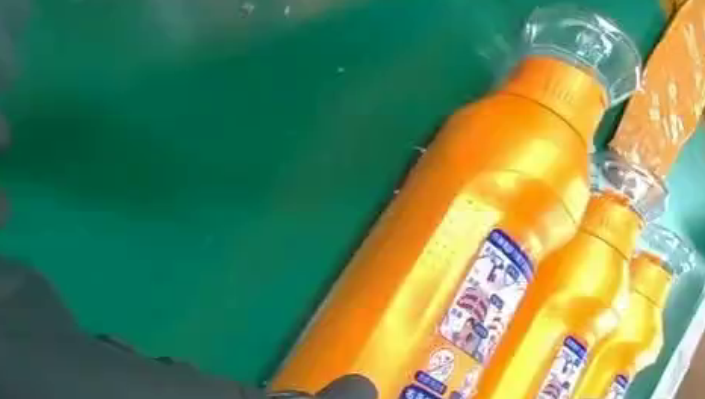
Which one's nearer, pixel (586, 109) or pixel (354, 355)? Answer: Pixel (354, 355) sits closer.
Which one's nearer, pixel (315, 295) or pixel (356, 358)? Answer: Pixel (356, 358) sits closer.
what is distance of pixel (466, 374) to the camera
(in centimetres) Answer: Looks like 28.7 cm.
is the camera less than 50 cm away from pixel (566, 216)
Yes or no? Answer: Yes.
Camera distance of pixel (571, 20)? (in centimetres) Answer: Maybe 32.6 cm.
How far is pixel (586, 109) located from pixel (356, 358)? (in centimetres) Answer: About 16.4 cm apart.
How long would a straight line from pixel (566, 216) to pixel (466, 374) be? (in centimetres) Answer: The distance is about 8.8 cm.
